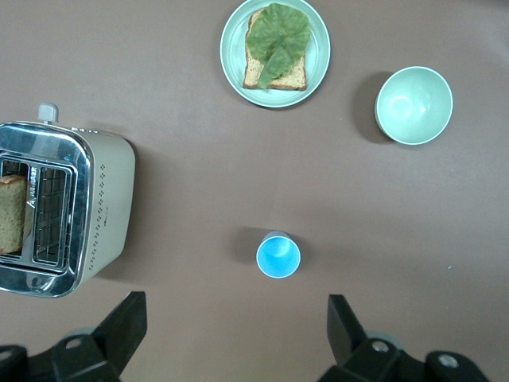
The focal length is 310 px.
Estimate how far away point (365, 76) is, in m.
0.584
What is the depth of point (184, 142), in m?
0.597
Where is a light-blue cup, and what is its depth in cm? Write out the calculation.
Pixel: (278, 255)
Edge pixels: (262, 271), (293, 241)
Size in pixels = √((293 - 262)² + (271 - 241)²) = 43 px
Real size ≈ 8.4 cm
Depth = focal length · real size / size in pixels = 310 · 8.4 / 43 = 60.6 cm
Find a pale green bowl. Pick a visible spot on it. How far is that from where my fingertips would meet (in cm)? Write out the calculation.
Where the fingertips would meet: at (237, 311), depth ≈ 16.4 cm
Pale green bowl: at (414, 99), depth ≈ 57.7 cm
Forward = object depth - fingertip depth = 57.7 - 16.4 = 41.3 cm
Right of the fingertips ≈ 30.8 cm
Down from the fingertips ≈ -24.0 cm
Distance = √(forward² + right² + down²) = √(41.3² + 30.8² + (-24.0)²) = 56.8 cm
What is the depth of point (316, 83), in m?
0.569
